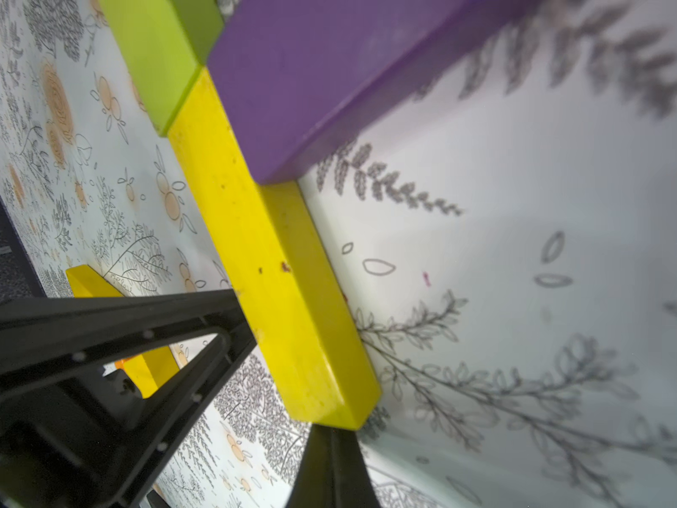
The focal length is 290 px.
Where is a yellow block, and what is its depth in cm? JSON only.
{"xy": [257, 219], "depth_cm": 7.0}
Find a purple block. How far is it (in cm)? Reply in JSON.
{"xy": [313, 66], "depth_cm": 4.8}
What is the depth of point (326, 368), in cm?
7.1
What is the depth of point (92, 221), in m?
0.200
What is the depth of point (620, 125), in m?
0.039
